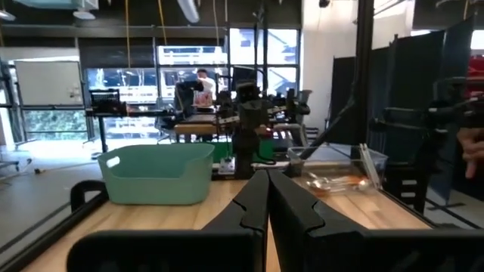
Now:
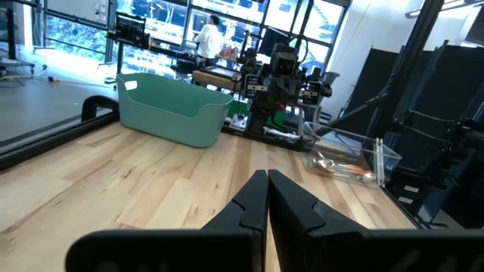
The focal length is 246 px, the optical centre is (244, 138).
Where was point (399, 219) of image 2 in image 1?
[406, 219]
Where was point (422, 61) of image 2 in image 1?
[379, 59]
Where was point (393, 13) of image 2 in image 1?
[342, 24]
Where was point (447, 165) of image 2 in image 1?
[434, 150]
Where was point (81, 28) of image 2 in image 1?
[59, 113]
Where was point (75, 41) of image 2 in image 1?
[55, 126]
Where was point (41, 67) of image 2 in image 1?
[26, 162]
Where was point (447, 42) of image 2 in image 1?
[397, 36]
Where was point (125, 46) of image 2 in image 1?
[105, 119]
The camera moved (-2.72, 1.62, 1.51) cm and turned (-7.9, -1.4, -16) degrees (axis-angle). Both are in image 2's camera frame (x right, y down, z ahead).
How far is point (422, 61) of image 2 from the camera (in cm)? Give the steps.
Match in image 1: (379, 59)
Lens distortion: small
Without the rotation = (379, 59) rotated by (7.9, 1.4, 16) degrees = (416, 63)
Disparity in x = 416 - 422 = -6 px, too small to triangulate
Depth by eye ≈ 304.2 cm
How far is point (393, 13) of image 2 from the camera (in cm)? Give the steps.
Match in image 1: (342, 24)
Lens distortion: small
Without the rotation = (342, 24) rotated by (7.9, 1.4, 16) degrees = (391, 15)
Disparity in x = 391 - 393 = -2 px, too small to triangulate
Depth by eye ≈ 413.8 cm
